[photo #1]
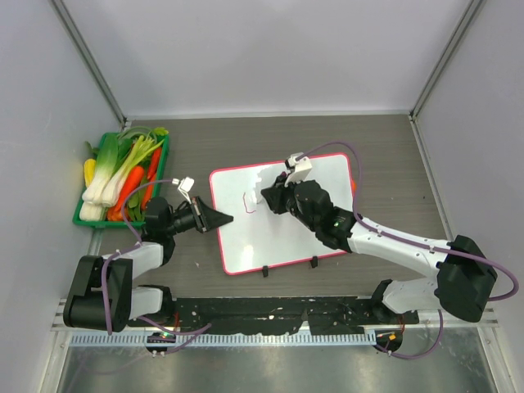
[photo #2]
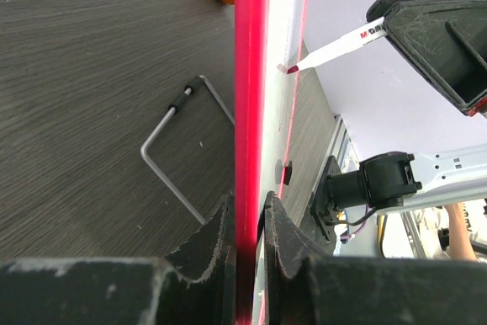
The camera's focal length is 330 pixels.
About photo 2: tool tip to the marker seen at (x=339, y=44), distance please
104 millimetres.
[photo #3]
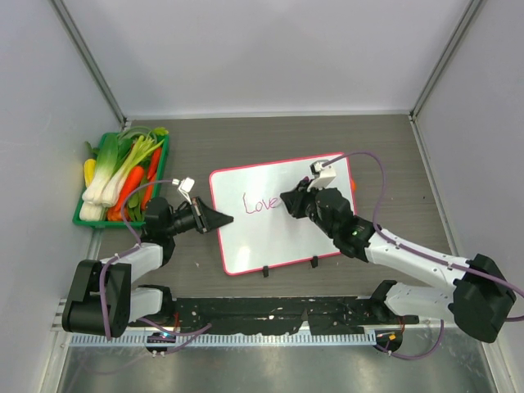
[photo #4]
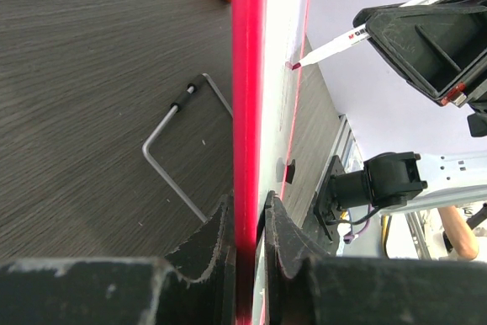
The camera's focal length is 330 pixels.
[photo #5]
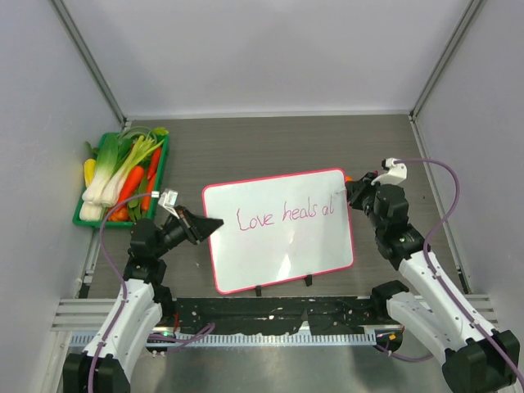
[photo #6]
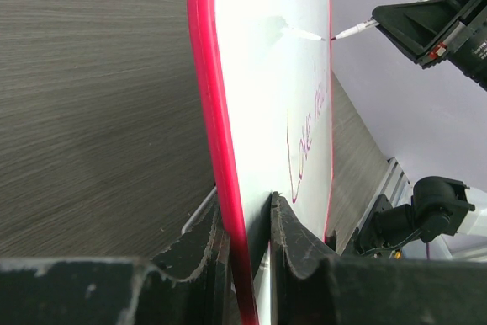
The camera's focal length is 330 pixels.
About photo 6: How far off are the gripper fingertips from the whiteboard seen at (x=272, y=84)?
53 millimetres.
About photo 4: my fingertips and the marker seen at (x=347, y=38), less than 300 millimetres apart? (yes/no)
Yes.
